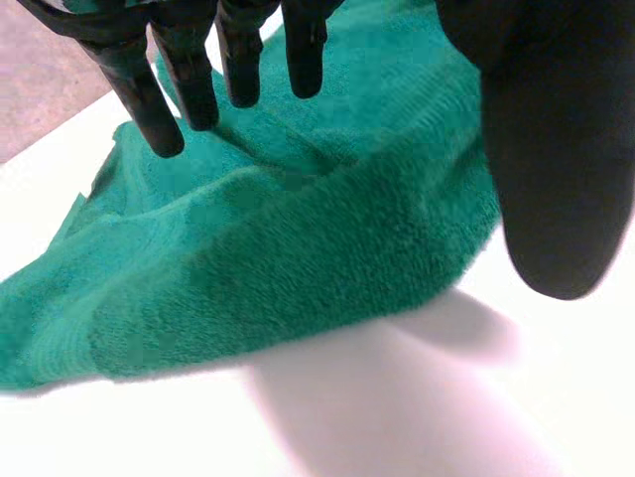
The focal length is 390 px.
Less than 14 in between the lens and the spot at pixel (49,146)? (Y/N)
N.

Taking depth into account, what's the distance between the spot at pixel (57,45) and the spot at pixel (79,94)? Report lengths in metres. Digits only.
0.073

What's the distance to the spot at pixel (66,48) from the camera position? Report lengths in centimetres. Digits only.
59.8

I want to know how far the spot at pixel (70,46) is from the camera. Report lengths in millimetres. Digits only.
601

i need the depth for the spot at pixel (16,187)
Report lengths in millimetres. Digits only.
512

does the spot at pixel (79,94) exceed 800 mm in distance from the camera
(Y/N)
N.

